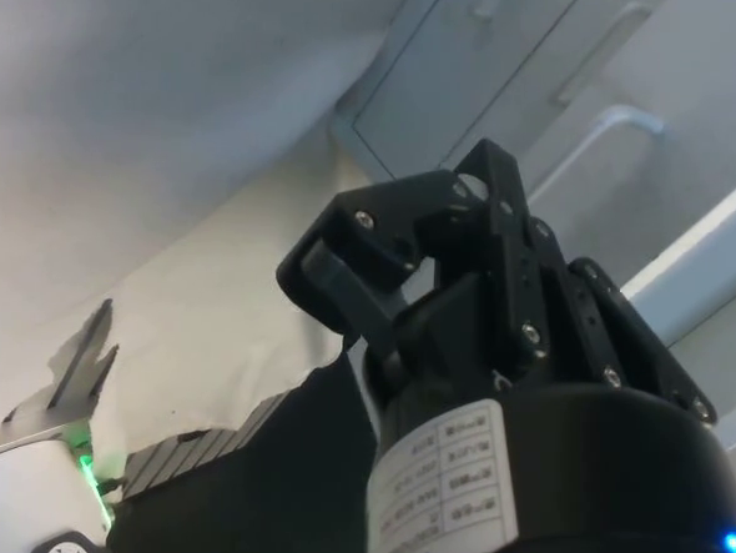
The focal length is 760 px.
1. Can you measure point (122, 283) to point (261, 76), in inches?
7.8
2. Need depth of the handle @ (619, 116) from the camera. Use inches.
10.7
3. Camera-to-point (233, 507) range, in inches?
44.6
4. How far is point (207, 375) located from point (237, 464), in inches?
14.8
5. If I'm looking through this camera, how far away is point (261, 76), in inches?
18.9
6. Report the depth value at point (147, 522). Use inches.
42.3
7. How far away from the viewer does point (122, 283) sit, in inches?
22.5
